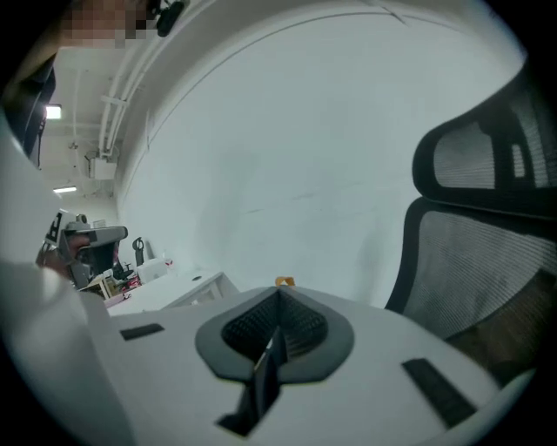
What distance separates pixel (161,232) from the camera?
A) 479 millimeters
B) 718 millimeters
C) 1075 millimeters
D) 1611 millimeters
C
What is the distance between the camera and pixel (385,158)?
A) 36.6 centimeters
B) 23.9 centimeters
A
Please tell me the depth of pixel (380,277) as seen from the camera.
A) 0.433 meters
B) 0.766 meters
A
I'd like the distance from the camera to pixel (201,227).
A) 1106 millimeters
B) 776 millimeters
B
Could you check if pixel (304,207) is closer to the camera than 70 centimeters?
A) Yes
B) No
A
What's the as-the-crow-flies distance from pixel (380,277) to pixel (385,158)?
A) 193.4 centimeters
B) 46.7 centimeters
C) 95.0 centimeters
B
